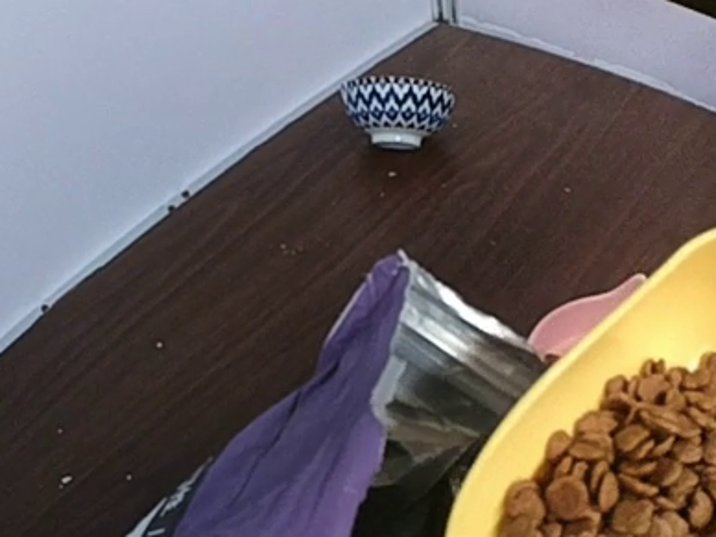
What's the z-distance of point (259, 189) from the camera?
63.2 centimeters
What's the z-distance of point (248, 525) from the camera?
9.7 centimeters
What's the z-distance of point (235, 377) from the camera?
46.9 centimeters
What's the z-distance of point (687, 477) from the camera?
11.6 centimeters
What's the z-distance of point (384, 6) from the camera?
79.9 centimeters
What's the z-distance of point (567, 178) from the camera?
58.7 centimeters
